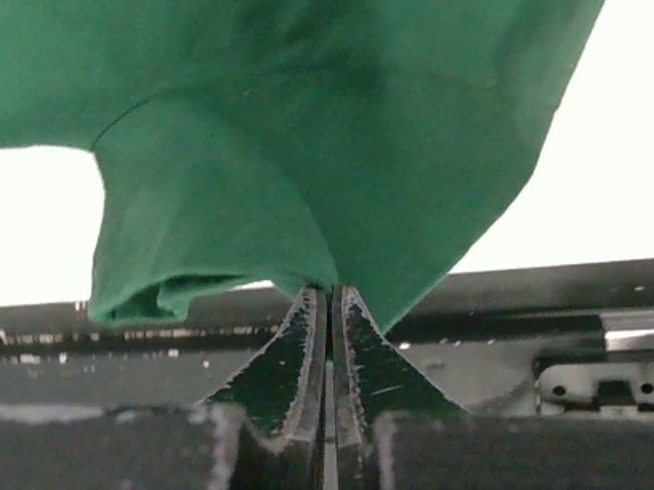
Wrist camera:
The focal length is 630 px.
Input: Find the depth of the green shirt at x=263, y=4. In centimetres, please. Roughly is fine. If it isn't there, say "skip".
Output: About 27 centimetres.
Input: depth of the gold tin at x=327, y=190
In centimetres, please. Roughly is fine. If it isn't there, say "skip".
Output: skip
